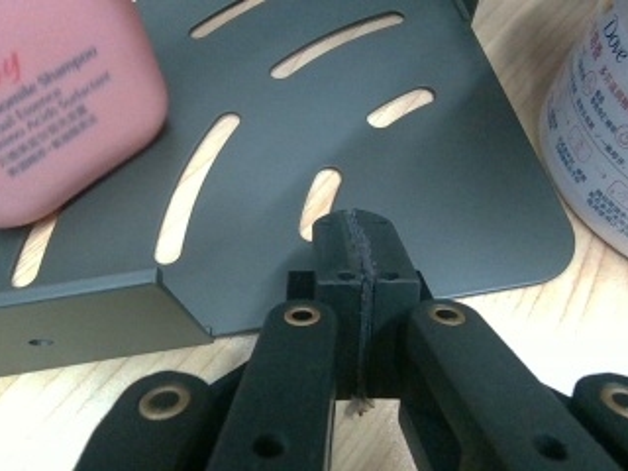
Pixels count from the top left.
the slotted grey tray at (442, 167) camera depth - 126 millimeters
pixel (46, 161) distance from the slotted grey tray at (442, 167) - 110 millimeters
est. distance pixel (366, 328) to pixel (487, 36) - 133 millimeters
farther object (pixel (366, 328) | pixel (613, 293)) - Pixel (613, 293)
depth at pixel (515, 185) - 122 millimeters
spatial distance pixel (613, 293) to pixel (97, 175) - 146 millimeters
